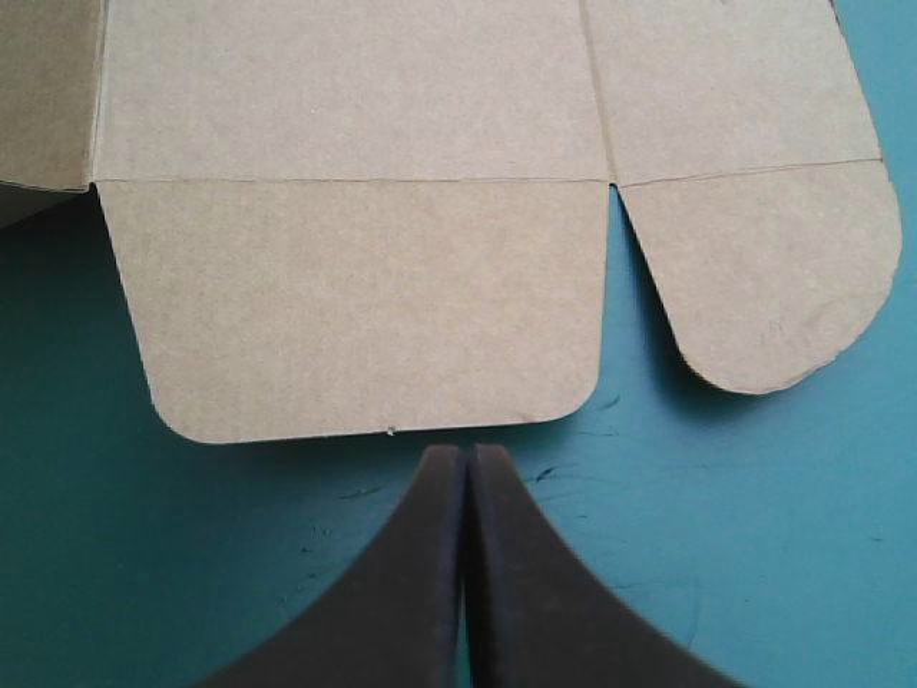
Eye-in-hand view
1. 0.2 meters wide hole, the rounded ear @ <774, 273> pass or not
Yes
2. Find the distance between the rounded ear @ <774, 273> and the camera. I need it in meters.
0.251 meters
